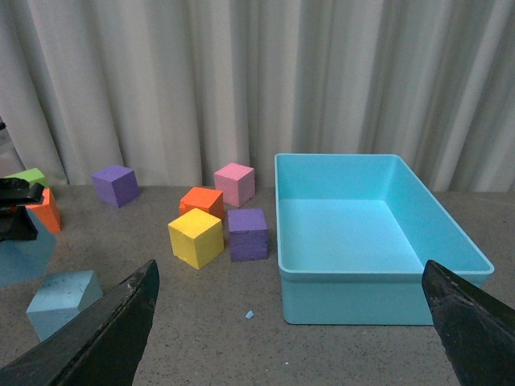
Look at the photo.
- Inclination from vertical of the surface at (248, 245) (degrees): 1
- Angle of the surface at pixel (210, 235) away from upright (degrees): 1
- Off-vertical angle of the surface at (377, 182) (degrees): 4
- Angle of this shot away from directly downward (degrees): 61
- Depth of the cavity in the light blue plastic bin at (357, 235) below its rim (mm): 96
